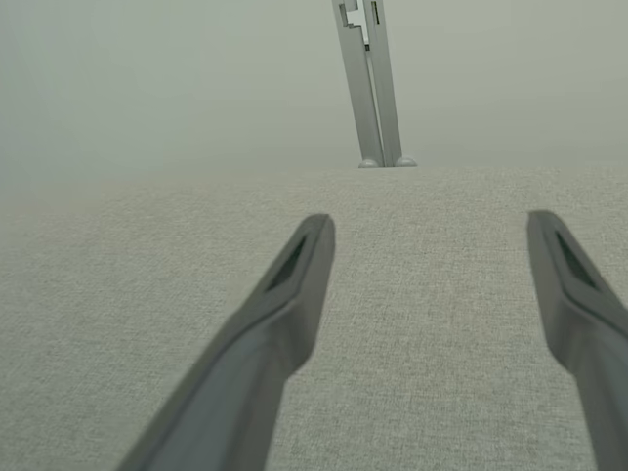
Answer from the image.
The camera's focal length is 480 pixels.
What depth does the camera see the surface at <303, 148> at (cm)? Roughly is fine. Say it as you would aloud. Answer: Eighty-nine centimetres.
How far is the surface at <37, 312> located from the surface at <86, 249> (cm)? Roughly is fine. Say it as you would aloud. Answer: Eight centimetres.
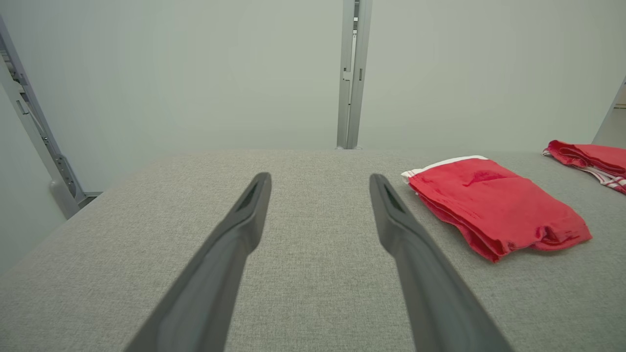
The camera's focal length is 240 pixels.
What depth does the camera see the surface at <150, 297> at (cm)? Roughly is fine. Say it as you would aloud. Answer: Twenty-two centimetres.
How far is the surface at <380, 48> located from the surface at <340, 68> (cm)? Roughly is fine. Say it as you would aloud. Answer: Thirteen centimetres.
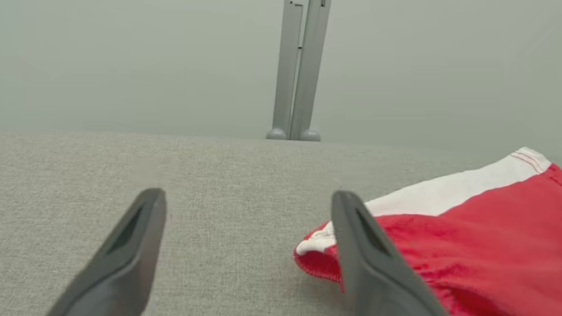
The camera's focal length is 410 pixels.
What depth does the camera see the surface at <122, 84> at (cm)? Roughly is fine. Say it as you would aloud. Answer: Seventy-one centimetres.
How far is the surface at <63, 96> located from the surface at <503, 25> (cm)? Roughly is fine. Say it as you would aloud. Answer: Eighty centimetres.
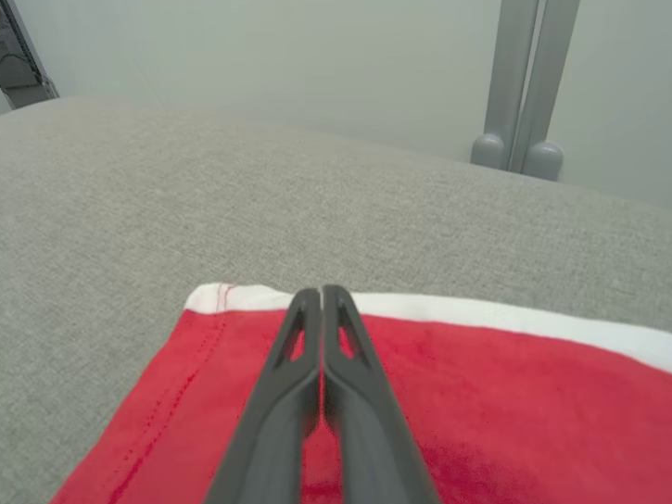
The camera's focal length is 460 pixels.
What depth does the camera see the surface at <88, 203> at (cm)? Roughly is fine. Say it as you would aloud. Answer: Twenty-seven centimetres.
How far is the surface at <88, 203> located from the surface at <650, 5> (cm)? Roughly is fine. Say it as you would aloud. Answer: Fifty-one centimetres.
